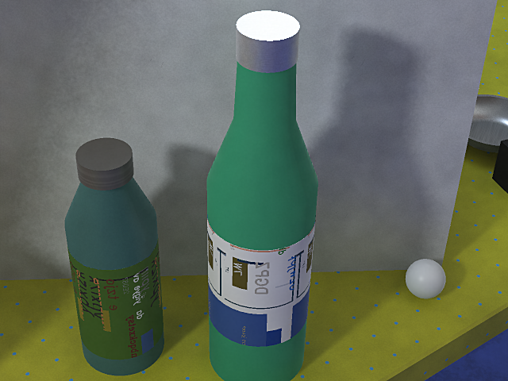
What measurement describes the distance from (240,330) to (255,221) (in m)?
0.083

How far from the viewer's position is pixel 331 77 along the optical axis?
0.523 metres

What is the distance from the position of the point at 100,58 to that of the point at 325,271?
0.732ft

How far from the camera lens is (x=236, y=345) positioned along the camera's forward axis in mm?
516

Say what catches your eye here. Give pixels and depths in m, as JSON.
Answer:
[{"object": "bottle", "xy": [114, 262], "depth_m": 0.486}]

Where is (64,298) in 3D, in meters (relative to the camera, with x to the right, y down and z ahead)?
(-0.127, 0.073, 0.595)

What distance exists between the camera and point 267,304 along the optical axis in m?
0.492

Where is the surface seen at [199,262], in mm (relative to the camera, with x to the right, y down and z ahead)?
(-37, 49, 609)

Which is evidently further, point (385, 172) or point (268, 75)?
point (385, 172)

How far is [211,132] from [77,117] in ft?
0.266

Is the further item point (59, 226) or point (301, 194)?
point (59, 226)

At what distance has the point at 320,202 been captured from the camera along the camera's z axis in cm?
58.2

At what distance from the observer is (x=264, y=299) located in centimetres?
48.9

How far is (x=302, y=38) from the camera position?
506mm

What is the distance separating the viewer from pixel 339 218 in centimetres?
59.2

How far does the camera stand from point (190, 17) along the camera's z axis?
0.493 m

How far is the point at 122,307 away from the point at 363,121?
184 millimetres

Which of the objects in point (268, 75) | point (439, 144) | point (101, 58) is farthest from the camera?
point (439, 144)
